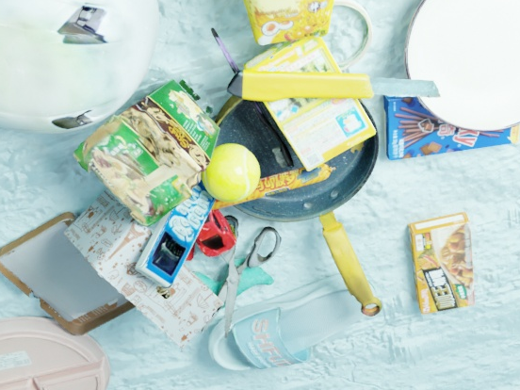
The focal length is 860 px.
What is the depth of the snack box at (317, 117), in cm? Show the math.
Edges: (275, 46), (339, 154)
Real size across the view ≈ 13.4 cm
Size in the image = sqrt((339 - 275)^2 + (154 - 46)^2) = 126 px
Distance from the camera = focal length * real size / size in the image = 860 * 13.4 / 126 = 91.5 cm
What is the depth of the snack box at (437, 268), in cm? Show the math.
Edges: (438, 217), (448, 309)
Real size across the view ≈ 12.3 cm
Size in the image = sqrt((448 - 438)^2 + (309 - 217)^2) = 93 px
Distance from the camera = focal length * real size / size in the image = 860 * 12.3 / 93 = 113.7 cm
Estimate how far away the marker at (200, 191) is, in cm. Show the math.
Edges: (199, 182), (192, 260)
Real size across the view ≈ 9.8 cm
Size in the image = sqrt((199 - 192)^2 + (260 - 182)^2) = 78 px
Distance from the camera = focal length * real size / size in the image = 860 * 9.8 / 78 = 108.1 cm
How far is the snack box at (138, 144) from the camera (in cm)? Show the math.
Edges: (108, 190), (207, 113)
Real size across the view ≈ 13.7 cm
Size in the image = sqrt((207 - 108)^2 + (190 - 113)^2) = 125 px
Distance from the camera = focal length * real size / size in the image = 860 * 13.7 / 125 = 94.3 cm
